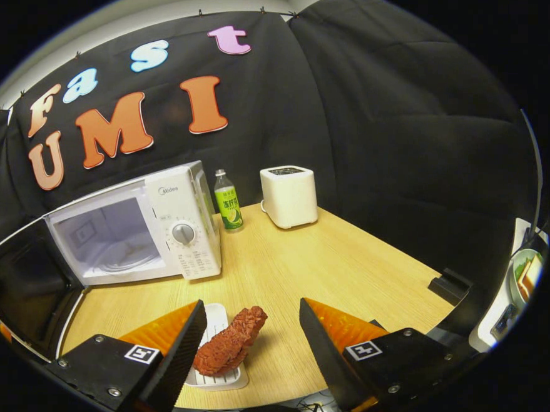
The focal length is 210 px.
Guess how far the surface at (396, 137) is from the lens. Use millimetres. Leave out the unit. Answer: 596
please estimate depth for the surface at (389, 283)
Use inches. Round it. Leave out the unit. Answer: 11
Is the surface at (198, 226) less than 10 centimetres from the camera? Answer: no
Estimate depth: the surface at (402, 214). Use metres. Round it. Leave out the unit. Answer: 0.67
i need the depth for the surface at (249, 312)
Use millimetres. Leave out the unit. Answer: 189
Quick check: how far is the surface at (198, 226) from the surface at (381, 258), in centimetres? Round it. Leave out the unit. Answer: 35
